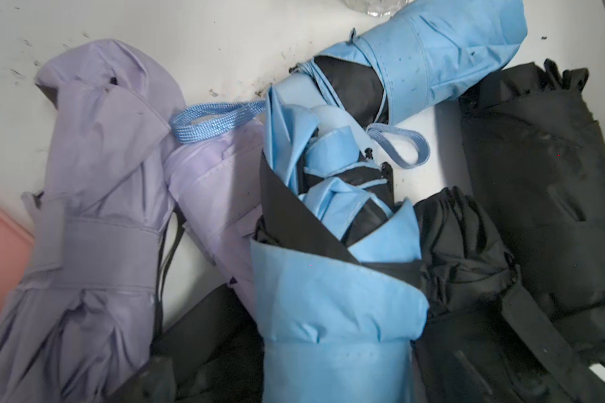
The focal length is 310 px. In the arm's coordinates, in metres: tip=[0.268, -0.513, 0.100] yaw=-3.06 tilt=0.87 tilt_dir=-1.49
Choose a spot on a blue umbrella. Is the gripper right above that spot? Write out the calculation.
Blue umbrella: pixel (333, 329)
Spot straight below the gripper: (310, 367)
Error right in the picture ~ 0.007 m
Error up in the picture ~ 0.010 m
Picture right, in the arm's axes = (cos(yaw), sin(yaw)) = (cos(-3.06), sin(-3.06)) = (-0.997, -0.082)
Picture up, in the arm's axes = (-sin(yaw), cos(yaw)) = (0.082, -0.997)
Move = error right * picture right + error up * picture up = 0.007 * (-0.997, -0.082) + 0.010 * (0.082, -0.997) = (-0.006, -0.011) m
Goal = tip + move = (0.268, -0.513) + (-0.006, -0.011) = (0.262, -0.524) m
Length of the move = sqrt((-0.006)**2 + (-0.011)**2) = 0.013 m
Lined up (within 0.02 m)? 0.013 < 0.02, so yes
